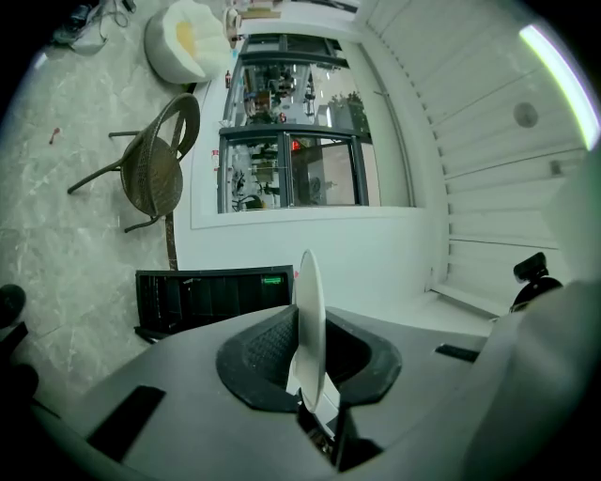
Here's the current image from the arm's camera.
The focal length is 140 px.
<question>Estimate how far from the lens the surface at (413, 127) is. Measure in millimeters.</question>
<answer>1207</answer>
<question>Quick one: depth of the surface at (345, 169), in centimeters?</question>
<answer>142.6</answer>
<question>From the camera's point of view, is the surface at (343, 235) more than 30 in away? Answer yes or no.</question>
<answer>Yes</answer>
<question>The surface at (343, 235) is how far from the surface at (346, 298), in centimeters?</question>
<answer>55.0</answer>
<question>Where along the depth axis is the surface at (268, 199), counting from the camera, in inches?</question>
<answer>55.2</answer>
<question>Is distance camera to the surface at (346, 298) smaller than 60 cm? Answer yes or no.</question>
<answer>No</answer>
